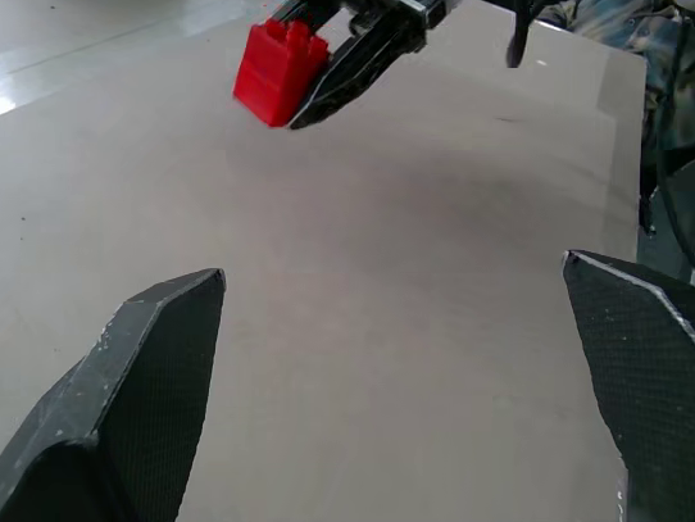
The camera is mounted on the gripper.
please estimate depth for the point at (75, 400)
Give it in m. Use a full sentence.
From where the picture was taken, the point at (75, 400) is about 0.060m away.
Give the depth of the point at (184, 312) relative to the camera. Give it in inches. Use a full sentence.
The distance from the camera to the point at (184, 312) is 3.2in.
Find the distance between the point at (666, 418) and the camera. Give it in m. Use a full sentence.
The z-distance from the camera to the point at (666, 418) is 0.069m.
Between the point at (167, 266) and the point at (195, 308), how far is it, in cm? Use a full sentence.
The straight-line distance between the point at (195, 308) and the point at (167, 266) is 14.6cm.
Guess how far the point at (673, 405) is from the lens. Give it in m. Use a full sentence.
Looking through the camera, the point at (673, 405) is about 0.067m away.
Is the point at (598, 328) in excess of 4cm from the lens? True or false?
true
